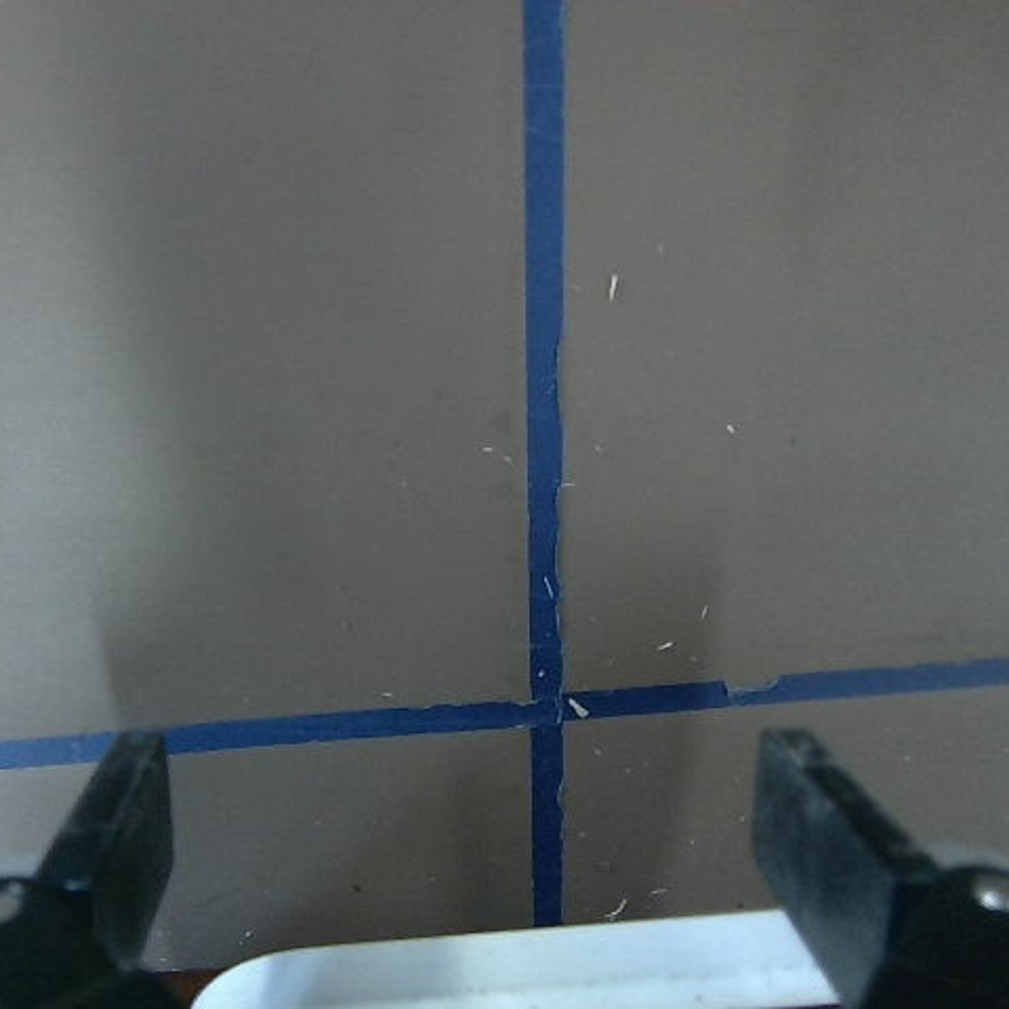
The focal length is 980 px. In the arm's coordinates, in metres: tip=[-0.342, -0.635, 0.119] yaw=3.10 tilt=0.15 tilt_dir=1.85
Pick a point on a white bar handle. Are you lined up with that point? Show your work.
White bar handle: at (543, 970)
Spot straight below the gripper: (419, 495)
Gap right in the picture ~ 0.010 m
Gap up in the picture ~ -0.025 m
Picture right, in the arm's axes = (cos(yaw), sin(yaw)) = (cos(3.10), sin(3.10)) = (-0.999, 0.042)
Picture up, in the arm's axes = (-sin(yaw), cos(yaw)) = (-0.042, -0.999)
Move = gap right * picture right + gap up * picture up = 0.010 * (-0.999, 0.042) + (-0.025) * (-0.042, -0.999) = (-0.009, 0.025) m
Goal = tip + move = (-0.342, -0.635) + (-0.009, 0.025) = (-0.351, -0.610) m
Distance to move = sqrt((-0.009)**2 + 0.025**2) = 0.027 m
Lined up (within 0.02 m)? 0.027 >= 0.02, so no
